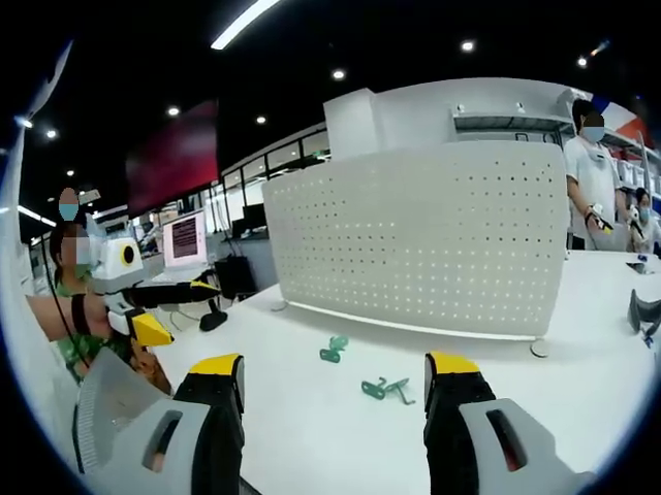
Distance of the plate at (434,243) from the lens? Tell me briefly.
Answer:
Somewhere near 37 centimetres.
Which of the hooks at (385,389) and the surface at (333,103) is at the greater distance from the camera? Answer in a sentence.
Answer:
The surface at (333,103) is deeper.
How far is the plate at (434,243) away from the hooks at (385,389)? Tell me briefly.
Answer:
Best guess: 26 centimetres.
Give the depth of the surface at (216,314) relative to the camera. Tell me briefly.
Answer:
57 centimetres or so.
